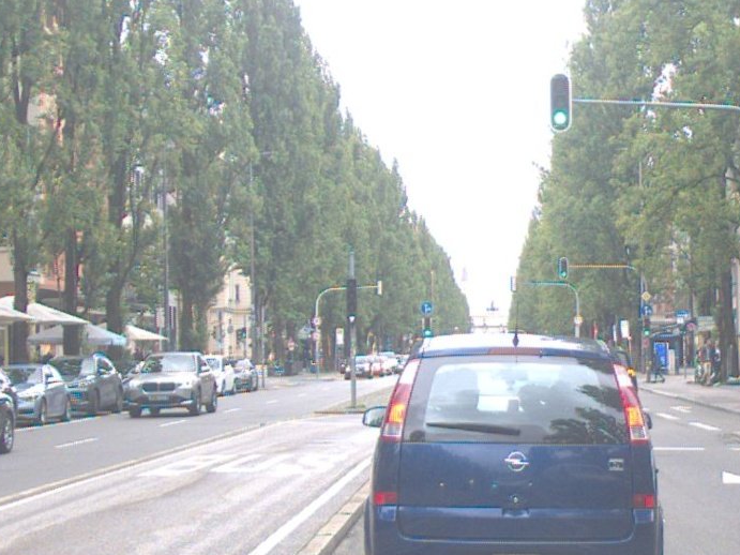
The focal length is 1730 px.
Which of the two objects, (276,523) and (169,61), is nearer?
(276,523)

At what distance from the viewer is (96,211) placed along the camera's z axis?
208 ft

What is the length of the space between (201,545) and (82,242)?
57149 millimetres

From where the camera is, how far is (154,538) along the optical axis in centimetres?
1326

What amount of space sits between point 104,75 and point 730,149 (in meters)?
26.6

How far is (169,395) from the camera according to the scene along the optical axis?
46095 mm

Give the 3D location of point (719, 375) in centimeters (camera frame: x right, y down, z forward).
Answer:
(1462, 389, 7146)

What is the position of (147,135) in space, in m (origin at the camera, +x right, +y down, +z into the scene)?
(-9.90, -6.04, 78.84)

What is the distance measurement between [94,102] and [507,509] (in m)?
55.2

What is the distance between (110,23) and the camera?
69273 millimetres

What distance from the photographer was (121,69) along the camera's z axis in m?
68.7

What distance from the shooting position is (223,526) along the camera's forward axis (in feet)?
47.1

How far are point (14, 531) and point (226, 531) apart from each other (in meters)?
1.73

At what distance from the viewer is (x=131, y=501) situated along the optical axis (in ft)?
54.2

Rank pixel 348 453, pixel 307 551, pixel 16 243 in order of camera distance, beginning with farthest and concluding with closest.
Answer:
1. pixel 16 243
2. pixel 348 453
3. pixel 307 551

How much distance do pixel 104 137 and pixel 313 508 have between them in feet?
179

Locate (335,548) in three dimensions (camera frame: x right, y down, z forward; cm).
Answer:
(-25, 192, 1292)

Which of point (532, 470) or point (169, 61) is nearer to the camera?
point (532, 470)

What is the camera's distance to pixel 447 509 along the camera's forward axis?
8945 millimetres

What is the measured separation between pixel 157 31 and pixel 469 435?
6806 cm

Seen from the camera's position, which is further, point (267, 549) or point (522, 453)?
point (267, 549)

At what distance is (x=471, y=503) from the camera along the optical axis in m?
8.91

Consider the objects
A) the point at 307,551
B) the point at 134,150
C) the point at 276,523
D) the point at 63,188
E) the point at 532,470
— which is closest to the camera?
the point at 532,470
